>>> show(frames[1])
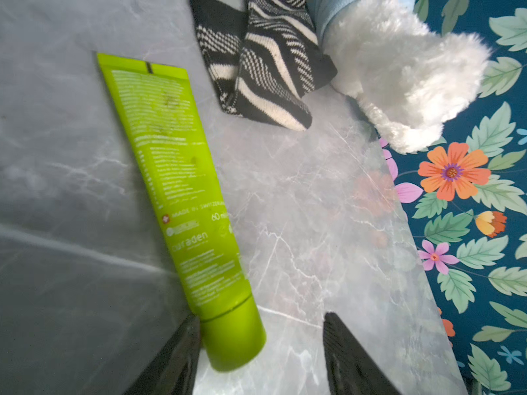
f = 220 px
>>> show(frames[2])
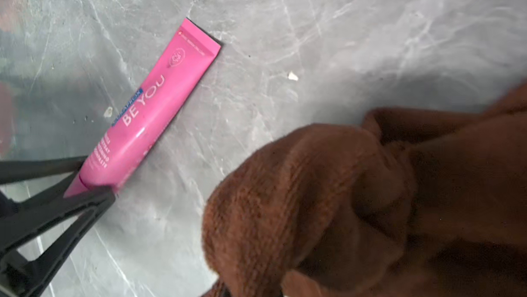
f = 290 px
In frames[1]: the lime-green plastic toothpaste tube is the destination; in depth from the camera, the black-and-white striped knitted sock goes closer
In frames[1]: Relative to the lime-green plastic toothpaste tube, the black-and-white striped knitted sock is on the right in the image.
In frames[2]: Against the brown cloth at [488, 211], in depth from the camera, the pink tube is farther.
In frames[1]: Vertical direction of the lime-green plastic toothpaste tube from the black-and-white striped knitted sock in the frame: down
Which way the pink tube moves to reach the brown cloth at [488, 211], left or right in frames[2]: right.
